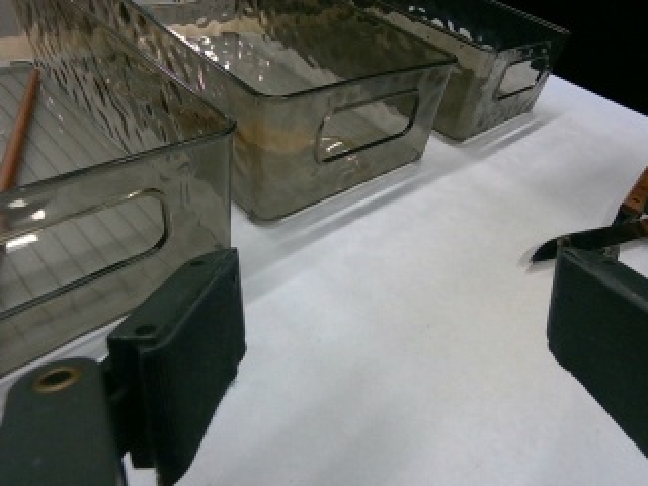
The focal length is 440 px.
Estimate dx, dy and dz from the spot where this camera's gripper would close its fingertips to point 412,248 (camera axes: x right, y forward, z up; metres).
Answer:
(0.031, 0.140, 0.004)

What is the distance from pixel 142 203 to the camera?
0.24 m

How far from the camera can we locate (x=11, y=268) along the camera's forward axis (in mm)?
202

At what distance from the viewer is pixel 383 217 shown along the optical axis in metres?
0.27

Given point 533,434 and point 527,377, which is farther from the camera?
point 527,377

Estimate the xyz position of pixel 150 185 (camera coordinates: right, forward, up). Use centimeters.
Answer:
(-6.0, 15.9, 2.0)

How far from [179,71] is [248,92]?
2.65 inches

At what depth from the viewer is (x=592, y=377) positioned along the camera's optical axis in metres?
0.08

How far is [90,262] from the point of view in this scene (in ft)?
0.69

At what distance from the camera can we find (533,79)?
381 mm

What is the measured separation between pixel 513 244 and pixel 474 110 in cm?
12.2

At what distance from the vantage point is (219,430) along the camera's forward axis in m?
0.16

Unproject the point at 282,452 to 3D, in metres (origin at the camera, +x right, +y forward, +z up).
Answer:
(-0.015, 0.159, -0.076)

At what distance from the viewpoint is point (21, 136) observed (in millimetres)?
266

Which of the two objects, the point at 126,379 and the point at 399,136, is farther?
the point at 399,136

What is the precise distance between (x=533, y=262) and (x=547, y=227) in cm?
4.3

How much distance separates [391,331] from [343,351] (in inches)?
1.06

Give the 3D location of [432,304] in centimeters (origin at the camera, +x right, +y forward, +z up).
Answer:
(5.6, 22.1, -3.2)

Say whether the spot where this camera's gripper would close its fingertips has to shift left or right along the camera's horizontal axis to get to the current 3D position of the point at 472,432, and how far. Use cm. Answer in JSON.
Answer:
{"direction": "right", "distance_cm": 4.0}

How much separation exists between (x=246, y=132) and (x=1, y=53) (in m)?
0.24

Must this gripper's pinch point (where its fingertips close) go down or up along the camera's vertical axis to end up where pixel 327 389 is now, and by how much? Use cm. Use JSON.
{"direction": "down", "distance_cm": 5.3}

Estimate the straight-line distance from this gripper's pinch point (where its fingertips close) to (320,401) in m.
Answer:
0.09

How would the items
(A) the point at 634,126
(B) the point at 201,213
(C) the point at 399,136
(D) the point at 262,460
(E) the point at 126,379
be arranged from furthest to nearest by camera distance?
(A) the point at 634,126 > (C) the point at 399,136 > (B) the point at 201,213 > (D) the point at 262,460 > (E) the point at 126,379

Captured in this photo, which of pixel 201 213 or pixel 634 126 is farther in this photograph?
pixel 634 126

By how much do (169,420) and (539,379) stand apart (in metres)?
0.18

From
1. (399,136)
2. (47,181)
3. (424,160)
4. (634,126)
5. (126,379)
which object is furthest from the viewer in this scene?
(634,126)

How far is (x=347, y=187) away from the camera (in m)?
0.28
